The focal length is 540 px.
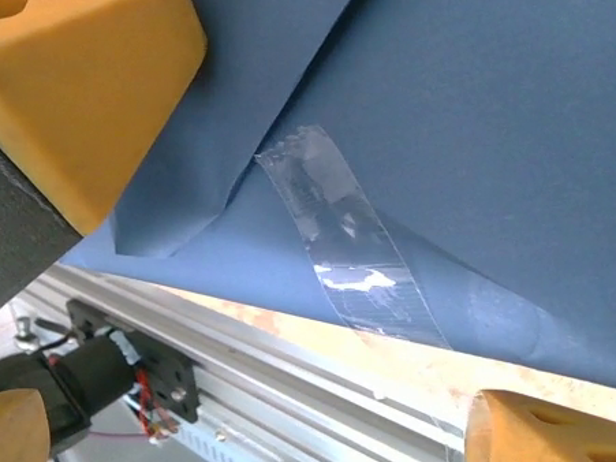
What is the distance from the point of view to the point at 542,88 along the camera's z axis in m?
0.063

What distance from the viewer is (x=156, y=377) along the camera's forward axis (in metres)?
0.479

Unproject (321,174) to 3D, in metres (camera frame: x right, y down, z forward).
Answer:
(0.002, -0.009, 0.083)

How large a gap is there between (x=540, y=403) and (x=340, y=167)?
5.0cm

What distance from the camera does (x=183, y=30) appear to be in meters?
0.085

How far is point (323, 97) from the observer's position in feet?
0.261

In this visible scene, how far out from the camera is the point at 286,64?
8.0 cm

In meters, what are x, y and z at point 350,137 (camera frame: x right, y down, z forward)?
(0.006, -0.014, 0.079)

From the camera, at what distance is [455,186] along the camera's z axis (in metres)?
0.072

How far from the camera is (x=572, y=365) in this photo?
0.071m

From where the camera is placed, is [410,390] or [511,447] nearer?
[511,447]

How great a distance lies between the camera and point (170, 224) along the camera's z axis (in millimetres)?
109

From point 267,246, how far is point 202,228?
0.056ft

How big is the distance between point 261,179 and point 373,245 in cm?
2.3

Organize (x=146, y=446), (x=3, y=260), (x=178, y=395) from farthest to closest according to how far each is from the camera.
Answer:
(x=146, y=446) > (x=178, y=395) > (x=3, y=260)

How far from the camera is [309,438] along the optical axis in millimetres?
383

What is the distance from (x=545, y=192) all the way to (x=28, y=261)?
0.079m

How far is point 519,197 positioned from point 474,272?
1.2cm

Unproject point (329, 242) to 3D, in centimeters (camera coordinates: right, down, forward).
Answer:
(0.3, 0.2, 8.6)

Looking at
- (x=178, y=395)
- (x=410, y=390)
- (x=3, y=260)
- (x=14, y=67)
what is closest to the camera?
(x=14, y=67)

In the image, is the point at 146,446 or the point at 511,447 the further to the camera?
the point at 146,446

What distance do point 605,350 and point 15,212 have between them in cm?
8.2

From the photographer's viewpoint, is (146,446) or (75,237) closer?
(75,237)
